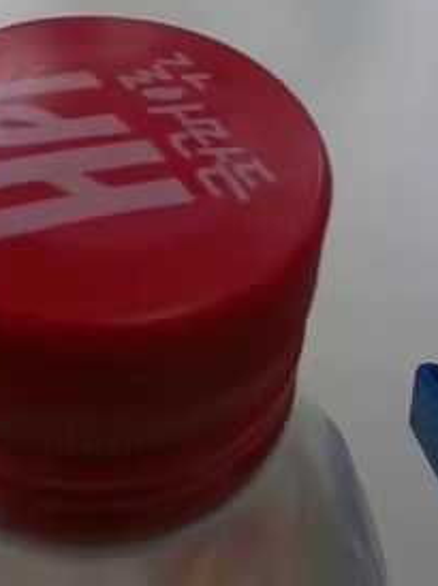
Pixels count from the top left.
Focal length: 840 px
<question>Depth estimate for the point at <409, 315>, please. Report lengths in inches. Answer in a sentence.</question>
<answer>Measured from the camera, the point at <409, 315> is 12.8 inches away.</answer>
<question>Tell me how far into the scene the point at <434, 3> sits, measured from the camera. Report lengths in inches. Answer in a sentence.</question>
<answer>The distance from the camera to the point at <434, 3> is 18.7 inches.</answer>
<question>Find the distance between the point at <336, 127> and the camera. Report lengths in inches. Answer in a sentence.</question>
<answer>Looking through the camera, the point at <336, 127> is about 15.4 inches away.</answer>
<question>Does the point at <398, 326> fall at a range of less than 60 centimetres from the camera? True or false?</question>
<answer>true</answer>
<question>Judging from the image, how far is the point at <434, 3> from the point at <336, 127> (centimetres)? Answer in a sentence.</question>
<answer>A straight line from the point at <434, 3> to the point at <336, 127> would be 13.8 centimetres long.</answer>
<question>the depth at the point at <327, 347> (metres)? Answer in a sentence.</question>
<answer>Along the camera's viewing axis, the point at <327, 347> is 0.312 metres out.</answer>
